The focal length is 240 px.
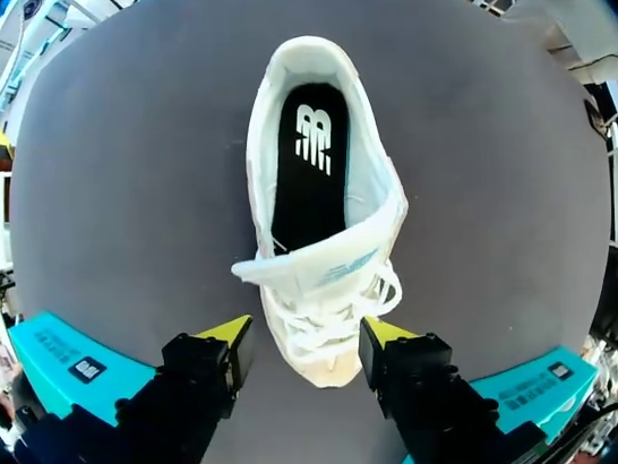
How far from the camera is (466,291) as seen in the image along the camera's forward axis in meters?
0.236

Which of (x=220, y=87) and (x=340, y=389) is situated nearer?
(x=220, y=87)

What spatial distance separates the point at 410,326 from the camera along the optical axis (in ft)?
0.790

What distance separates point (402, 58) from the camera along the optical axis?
0.214m

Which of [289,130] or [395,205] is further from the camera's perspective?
[289,130]

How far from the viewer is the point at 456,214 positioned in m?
0.229

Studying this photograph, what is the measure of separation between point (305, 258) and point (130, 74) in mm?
371

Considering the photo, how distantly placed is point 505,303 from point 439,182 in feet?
0.661

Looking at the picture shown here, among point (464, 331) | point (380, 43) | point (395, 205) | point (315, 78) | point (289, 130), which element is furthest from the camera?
point (464, 331)

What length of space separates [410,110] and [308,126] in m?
0.127

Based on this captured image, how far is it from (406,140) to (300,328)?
8.12 inches

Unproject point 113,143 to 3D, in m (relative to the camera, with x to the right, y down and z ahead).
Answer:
(-0.266, -0.119, 0.228)

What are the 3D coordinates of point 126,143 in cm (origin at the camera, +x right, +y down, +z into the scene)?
(-23.8, -11.4, 22.8)

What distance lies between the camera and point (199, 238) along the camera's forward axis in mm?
237

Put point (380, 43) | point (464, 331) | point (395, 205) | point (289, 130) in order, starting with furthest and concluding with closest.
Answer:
point (464, 331) → point (380, 43) → point (289, 130) → point (395, 205)

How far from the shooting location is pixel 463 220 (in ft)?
0.752

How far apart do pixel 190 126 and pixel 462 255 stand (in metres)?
0.340

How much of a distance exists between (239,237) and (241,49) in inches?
8.84

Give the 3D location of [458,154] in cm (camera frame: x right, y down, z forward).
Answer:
(17.0, -8.7, 22.3)

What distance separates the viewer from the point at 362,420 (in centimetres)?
25.5

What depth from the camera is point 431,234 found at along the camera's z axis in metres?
0.231

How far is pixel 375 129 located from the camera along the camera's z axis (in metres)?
0.143

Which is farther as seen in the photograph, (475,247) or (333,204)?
(475,247)
